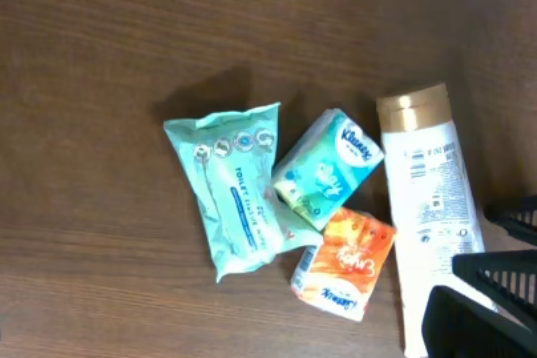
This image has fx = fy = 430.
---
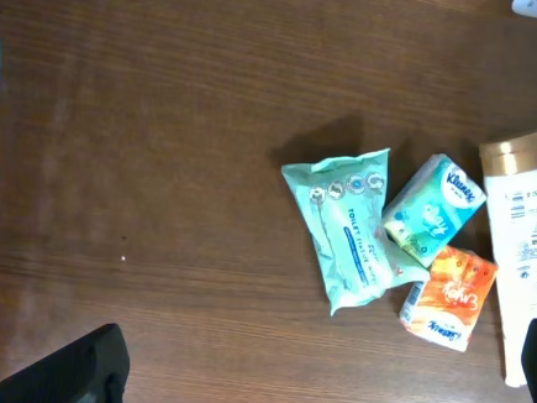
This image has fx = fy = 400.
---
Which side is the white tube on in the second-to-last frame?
right

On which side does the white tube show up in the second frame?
right

